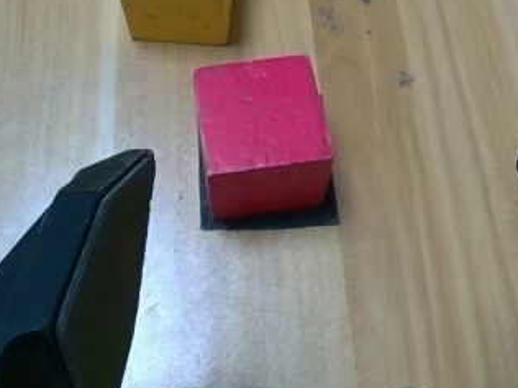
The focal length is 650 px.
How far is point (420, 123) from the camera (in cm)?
24.8
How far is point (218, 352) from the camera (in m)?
0.205
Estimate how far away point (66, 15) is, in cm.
26.3
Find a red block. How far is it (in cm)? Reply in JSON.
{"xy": [263, 118], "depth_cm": 20.1}
